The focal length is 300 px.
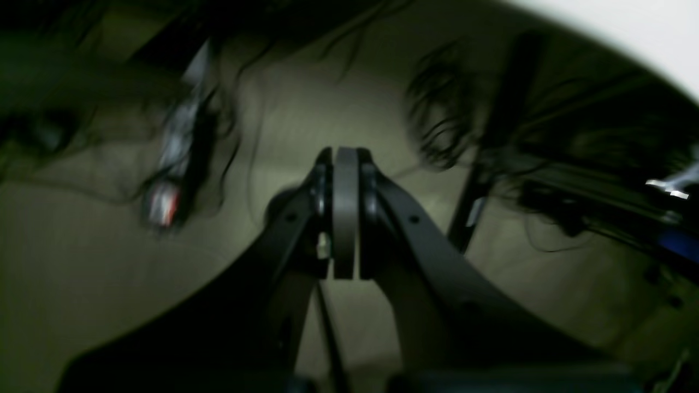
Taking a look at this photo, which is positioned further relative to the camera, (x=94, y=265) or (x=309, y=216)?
(x=94, y=265)

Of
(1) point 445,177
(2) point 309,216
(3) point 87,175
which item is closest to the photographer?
(2) point 309,216

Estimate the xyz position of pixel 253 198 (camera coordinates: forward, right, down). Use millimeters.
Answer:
(720, -233, 4)

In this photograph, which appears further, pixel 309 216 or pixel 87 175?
pixel 87 175

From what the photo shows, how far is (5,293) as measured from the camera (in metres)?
0.641

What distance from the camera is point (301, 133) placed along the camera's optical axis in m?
0.706

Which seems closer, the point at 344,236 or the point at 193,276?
the point at 344,236

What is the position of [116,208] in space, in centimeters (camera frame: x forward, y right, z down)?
(64.0, -50.3, 2.6)

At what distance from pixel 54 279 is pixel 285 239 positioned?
2.900ft

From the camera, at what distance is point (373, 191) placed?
0.091 m

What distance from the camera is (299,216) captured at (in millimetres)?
83

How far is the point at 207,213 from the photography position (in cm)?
69.9

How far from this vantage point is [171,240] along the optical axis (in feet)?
2.281

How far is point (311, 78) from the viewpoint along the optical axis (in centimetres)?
67.2

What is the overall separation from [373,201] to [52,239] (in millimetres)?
842

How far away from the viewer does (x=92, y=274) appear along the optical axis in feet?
2.212

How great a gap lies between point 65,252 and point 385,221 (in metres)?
0.851

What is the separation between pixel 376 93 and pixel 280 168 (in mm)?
293

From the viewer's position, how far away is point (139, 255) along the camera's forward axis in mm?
686

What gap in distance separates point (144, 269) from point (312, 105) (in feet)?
1.805

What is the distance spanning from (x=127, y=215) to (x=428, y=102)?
2.454 feet

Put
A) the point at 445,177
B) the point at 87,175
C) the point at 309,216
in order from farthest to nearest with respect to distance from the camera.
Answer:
the point at 445,177
the point at 87,175
the point at 309,216

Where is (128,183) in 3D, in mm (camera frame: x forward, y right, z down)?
(630, -469, -28)
